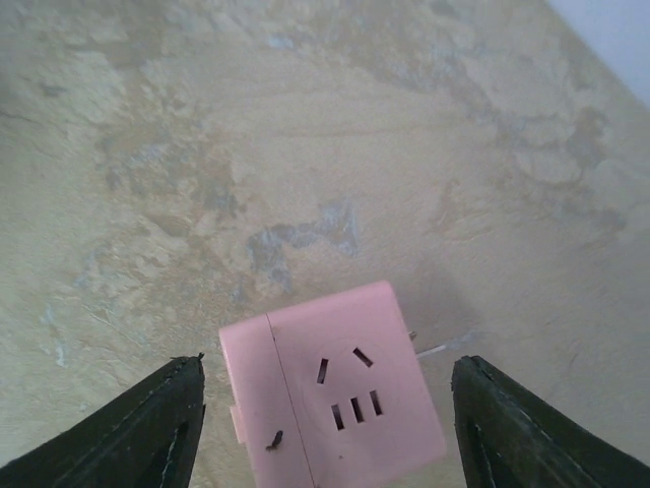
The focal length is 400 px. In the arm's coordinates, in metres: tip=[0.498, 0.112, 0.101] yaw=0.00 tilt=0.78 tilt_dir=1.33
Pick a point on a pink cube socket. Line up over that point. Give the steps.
Pink cube socket: pixel (332, 411)
Going straight down, the gripper lands at: (307, 376)
Gap right in the picture ≈ 0.008 m
Gap up in the picture ≈ -0.010 m
Picture right, in the arm's axes = (cos(yaw), sin(yaw)) = (cos(0.00), sin(0.00)) = (1.000, 0.000)
Picture up, in the arm's axes = (-sin(yaw), cos(yaw)) = (0.000, 1.000)
Move = gap right × picture right + gap up × picture up = 0.008 × (1.000, 0.000) + (-0.010) × (0.000, 1.000) = (0.008, -0.010) m
Goal = tip + move = (0.498, 0.112) + (0.008, -0.010) = (0.506, 0.102) m
Distance to move = √(0.008² + (-0.010)²) = 0.013 m
Lined up before moving (within 0.02 m)? 0.013 < 0.02, so yes
